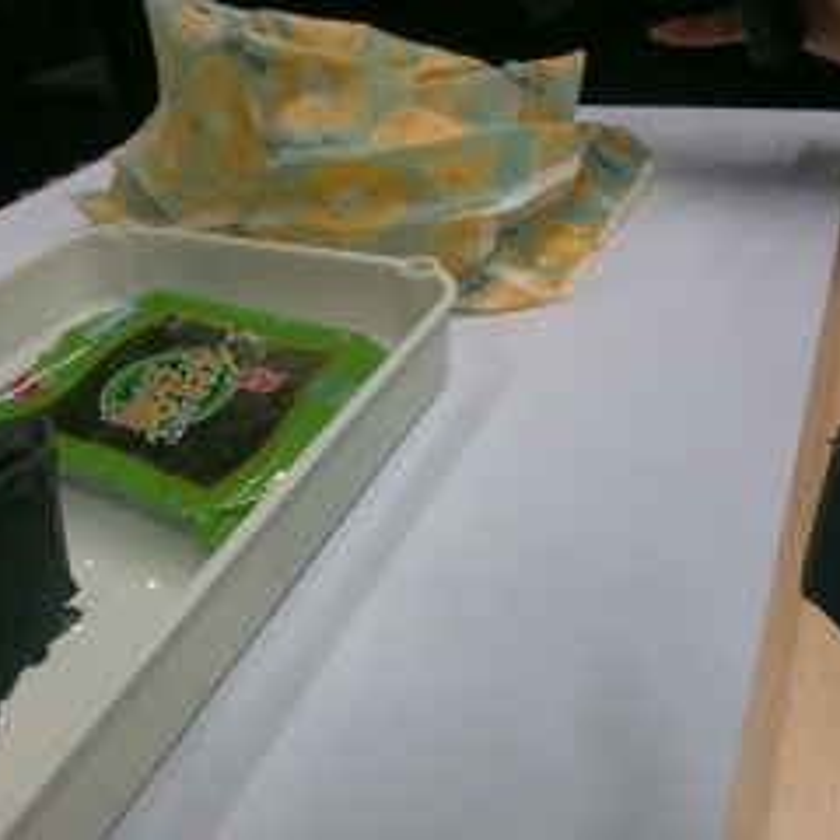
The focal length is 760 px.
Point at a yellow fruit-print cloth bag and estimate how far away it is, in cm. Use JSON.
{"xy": [334, 134], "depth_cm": 32.0}
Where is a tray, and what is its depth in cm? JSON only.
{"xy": [103, 705], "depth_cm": 16.0}
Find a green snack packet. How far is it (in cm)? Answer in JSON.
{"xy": [190, 390], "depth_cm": 27.7}
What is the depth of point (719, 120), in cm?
50.2
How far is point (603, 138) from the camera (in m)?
0.403
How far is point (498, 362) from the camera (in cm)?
31.0
